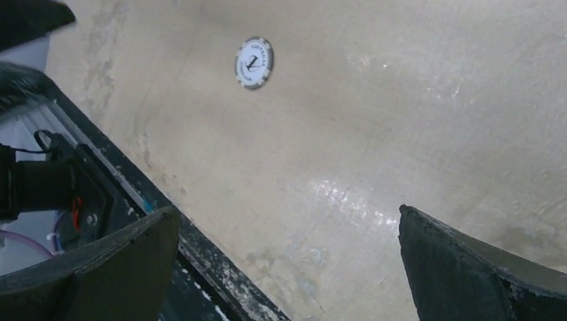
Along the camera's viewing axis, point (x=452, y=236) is 0.11m out.
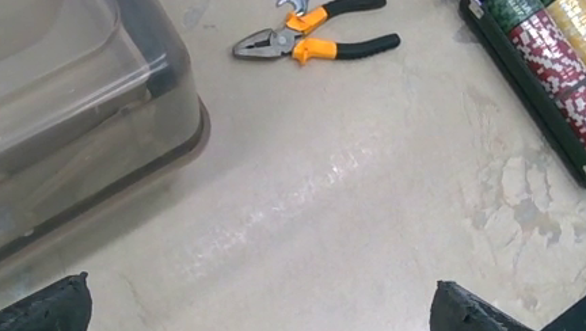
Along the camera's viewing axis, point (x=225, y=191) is 0.46m out.
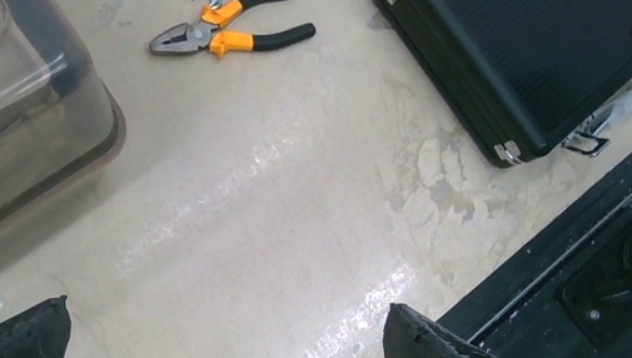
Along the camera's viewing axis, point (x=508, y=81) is 0.47m out.
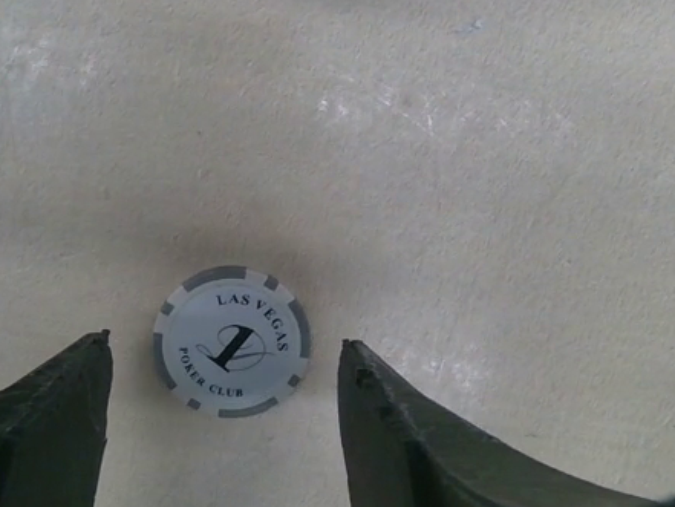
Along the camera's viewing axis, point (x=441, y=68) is 0.16m out.
